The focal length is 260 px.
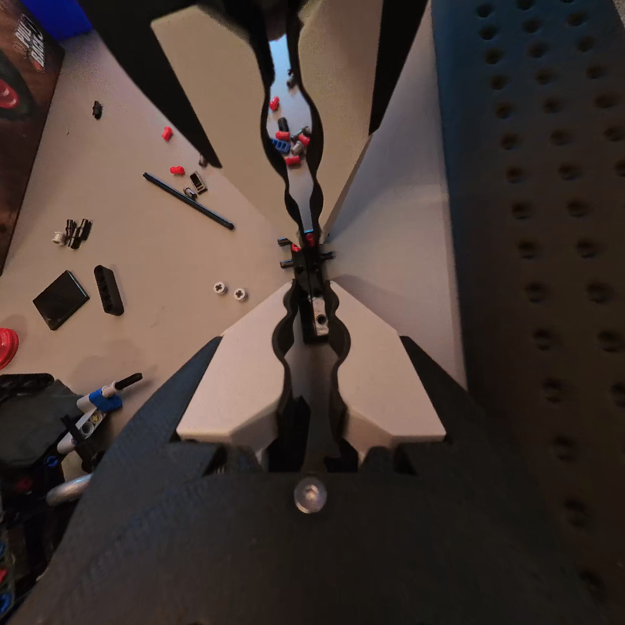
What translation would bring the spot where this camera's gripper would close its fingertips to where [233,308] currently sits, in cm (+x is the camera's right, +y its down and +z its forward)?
(-5.0, 1.3, 1.4)

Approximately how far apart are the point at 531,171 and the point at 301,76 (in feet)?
0.423

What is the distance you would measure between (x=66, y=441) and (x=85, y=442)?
1.1 cm

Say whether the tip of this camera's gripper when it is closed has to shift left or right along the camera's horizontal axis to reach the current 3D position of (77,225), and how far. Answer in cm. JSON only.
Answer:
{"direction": "left", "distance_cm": 18.6}

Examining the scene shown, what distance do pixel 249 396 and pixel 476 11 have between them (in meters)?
0.275

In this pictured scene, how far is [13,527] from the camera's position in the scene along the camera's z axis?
0.110 metres

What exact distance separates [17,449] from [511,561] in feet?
0.596

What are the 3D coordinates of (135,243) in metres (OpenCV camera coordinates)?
(-0.130, -0.051, 0.193)

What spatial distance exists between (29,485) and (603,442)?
245 millimetres

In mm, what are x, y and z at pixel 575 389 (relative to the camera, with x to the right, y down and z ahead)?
(108, 32, 108)

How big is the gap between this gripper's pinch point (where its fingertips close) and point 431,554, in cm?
12.4

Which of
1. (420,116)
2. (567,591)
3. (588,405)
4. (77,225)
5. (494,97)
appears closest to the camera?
(567,591)

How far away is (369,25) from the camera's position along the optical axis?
76mm

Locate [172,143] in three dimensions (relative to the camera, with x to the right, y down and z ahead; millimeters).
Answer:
(-115, -138, 215)

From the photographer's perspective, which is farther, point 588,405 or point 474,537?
point 588,405

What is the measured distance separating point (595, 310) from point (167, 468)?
0.168 meters

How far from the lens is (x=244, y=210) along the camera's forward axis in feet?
0.607

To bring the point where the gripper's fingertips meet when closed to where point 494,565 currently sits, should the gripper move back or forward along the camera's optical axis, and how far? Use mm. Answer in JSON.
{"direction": "back", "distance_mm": 111}

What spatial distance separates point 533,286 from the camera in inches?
4.80

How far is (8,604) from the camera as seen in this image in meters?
0.088

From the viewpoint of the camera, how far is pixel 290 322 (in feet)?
0.344

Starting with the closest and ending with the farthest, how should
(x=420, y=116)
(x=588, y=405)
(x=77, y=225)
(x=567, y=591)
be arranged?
(x=567, y=591), (x=588, y=405), (x=420, y=116), (x=77, y=225)

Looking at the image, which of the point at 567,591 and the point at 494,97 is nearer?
the point at 567,591

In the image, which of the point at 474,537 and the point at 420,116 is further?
the point at 420,116

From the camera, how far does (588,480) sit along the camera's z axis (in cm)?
9.9

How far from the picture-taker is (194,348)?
16.2 centimetres

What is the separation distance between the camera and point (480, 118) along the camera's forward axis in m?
0.152
